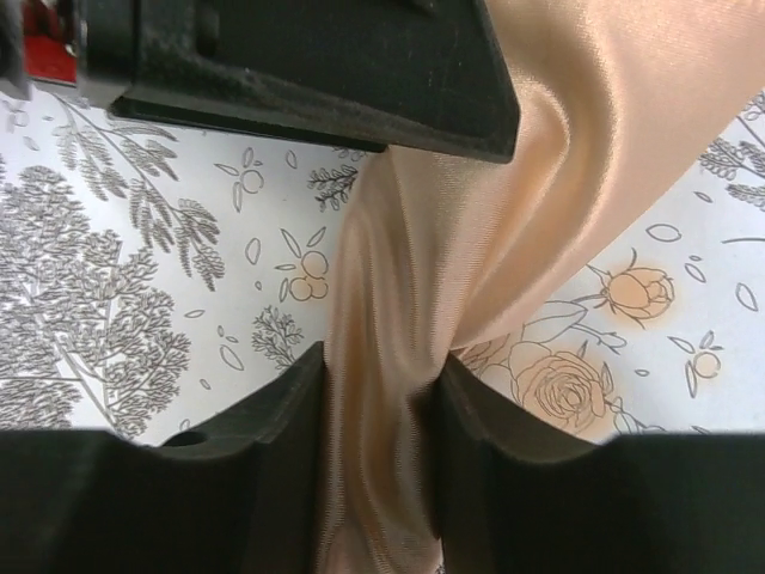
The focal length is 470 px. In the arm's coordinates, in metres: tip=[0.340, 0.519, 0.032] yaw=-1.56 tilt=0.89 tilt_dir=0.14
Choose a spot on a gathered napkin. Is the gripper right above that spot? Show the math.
Gathered napkin: at (458, 245)
Where the gripper would land: (378, 352)
Error right in the image ≈ 0.025 m
Error up in the image ≈ 0.030 m
Image right, in the arm's axes = (cos(yaw), sin(yaw)) = (cos(-1.56), sin(-1.56)) = (0.011, -1.000)
Image up, in the arm's axes = (-sin(yaw), cos(yaw)) = (1.000, 0.011)
Move = error right × image right + error up × image up = 0.025 × (0.011, -1.000) + 0.030 × (1.000, 0.011) = (0.030, -0.025) m
Goal = tip + move = (0.340, 0.519) + (0.030, -0.025) = (0.370, 0.494) m
Distance to move = √(0.030² + (-0.025)²) = 0.039 m
Lined up (within 0.02 m)? 0.039 ≥ 0.02, so no
